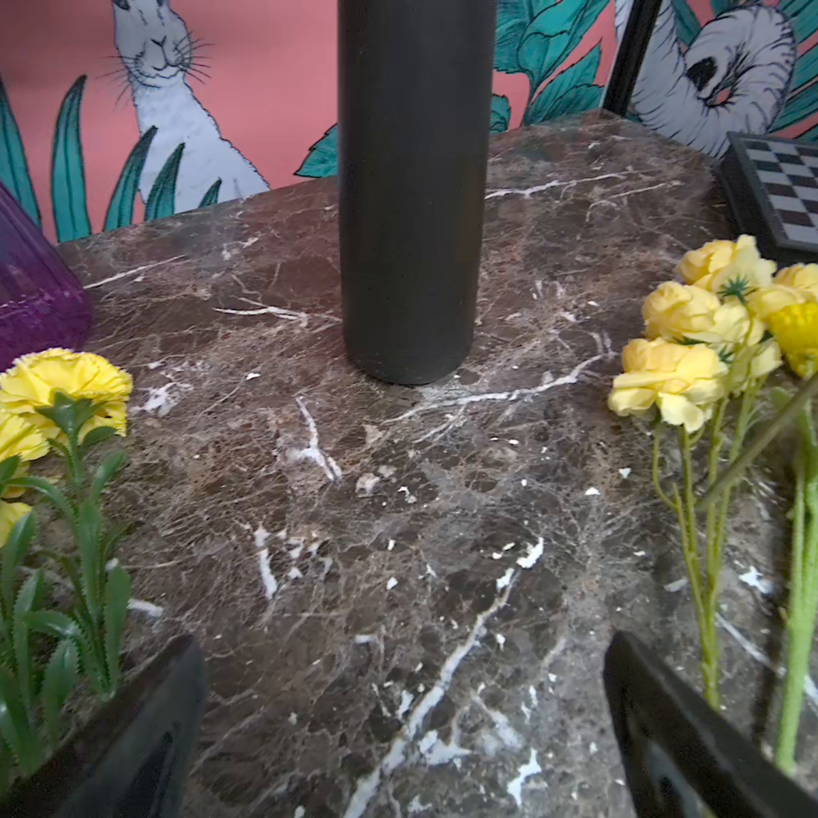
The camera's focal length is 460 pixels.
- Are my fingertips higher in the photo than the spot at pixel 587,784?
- Yes.
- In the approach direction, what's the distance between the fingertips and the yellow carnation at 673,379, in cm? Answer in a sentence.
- The forward offset of the yellow carnation at 673,379 from the gripper's fingertips along the gripper's axis is 19 cm.
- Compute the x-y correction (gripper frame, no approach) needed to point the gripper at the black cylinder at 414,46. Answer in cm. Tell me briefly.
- Go 1 cm to the right and 12 cm up.
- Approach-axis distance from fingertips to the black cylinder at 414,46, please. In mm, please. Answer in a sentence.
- In the pointing direction, the distance still to close between the jaws and the black cylinder at 414,46 is 176 mm.
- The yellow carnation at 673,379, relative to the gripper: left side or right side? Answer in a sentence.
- From the hand's current position, the yellow carnation at 673,379 is to the right.
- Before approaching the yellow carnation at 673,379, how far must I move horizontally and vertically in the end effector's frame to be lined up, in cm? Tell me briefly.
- Move 16 cm to the right and 3 cm down.
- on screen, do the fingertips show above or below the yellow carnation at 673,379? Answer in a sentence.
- In the 2D image, the fingertips are below the yellow carnation at 673,379.
